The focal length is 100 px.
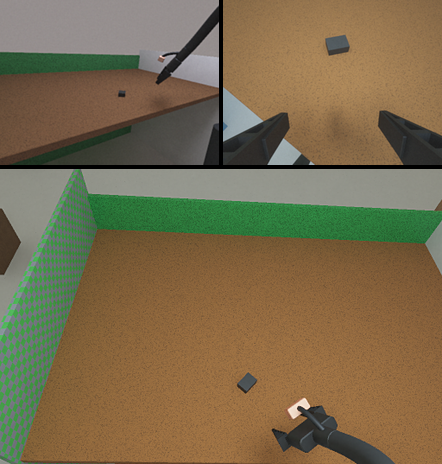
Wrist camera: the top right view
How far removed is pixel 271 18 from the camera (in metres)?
0.312

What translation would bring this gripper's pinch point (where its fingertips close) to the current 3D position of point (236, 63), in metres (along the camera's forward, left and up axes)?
(0.155, 0.255, 0.089)

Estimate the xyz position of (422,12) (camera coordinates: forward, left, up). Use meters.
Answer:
(0.335, -0.312, 0.242)

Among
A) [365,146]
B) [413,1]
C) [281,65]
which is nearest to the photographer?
[365,146]

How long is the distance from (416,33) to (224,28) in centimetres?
59.0

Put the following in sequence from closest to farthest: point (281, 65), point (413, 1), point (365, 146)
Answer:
point (365, 146), point (281, 65), point (413, 1)

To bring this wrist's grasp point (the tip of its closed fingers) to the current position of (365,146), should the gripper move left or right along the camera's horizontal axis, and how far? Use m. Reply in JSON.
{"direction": "right", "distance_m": 0.066}

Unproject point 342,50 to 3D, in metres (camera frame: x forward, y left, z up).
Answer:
(0.259, -0.027, 0.086)

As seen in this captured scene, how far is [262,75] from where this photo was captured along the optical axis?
0.243 metres

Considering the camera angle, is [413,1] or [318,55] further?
[413,1]

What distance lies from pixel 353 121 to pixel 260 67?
26.7 centimetres

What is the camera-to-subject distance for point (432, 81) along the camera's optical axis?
9.66 inches

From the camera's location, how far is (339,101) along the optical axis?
223 mm

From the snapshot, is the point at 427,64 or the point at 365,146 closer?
the point at 365,146

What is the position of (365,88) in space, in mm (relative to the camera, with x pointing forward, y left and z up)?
(236, -80, -15)

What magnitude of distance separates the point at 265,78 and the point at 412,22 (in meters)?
0.473

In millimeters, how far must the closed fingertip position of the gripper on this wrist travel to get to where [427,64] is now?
317

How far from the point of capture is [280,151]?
970 millimetres

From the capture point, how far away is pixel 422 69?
25.7 cm

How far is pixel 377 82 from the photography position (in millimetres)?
242

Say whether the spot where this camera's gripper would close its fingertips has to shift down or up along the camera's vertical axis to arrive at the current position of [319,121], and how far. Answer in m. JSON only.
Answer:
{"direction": "down", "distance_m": 0.046}

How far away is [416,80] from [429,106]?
0.211 feet

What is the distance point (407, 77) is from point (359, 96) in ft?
0.461

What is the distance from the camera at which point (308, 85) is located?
0.235 metres

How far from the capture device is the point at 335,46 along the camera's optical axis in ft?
0.819

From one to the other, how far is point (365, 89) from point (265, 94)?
23.8 centimetres
